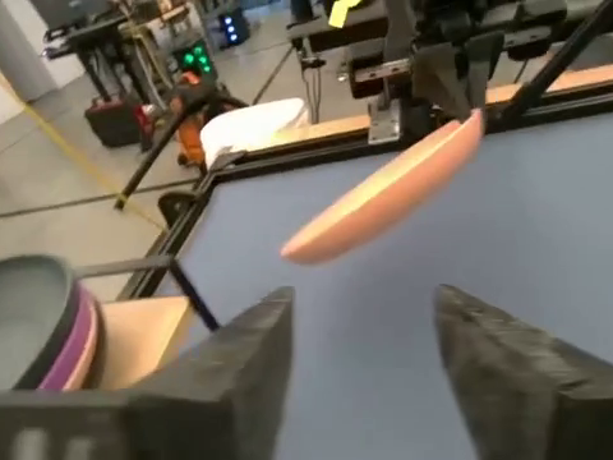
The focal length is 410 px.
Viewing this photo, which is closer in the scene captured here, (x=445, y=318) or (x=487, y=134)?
(x=445, y=318)

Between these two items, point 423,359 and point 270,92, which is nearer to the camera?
point 423,359

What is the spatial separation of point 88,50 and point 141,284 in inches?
164.05

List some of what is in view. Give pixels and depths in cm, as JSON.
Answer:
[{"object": "grey-looking plate", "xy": [0, 318], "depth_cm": 26.2}]

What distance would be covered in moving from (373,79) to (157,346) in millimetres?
286

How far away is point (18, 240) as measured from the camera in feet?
9.806

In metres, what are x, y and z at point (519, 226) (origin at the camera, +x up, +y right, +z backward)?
(0.003, 0.235, -0.439)

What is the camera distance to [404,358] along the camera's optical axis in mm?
356

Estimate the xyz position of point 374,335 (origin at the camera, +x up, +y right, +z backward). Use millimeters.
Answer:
(-100, 65, -387)

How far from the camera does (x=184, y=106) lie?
2.757m

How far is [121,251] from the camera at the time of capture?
244.9cm

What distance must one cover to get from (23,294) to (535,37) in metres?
0.427

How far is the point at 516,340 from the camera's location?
6.9 cm

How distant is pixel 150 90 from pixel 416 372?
4.553 meters

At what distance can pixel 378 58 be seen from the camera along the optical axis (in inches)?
14.17

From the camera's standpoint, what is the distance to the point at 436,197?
53.0 cm

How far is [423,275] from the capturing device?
42.7 centimetres

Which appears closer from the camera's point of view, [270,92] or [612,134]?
[612,134]
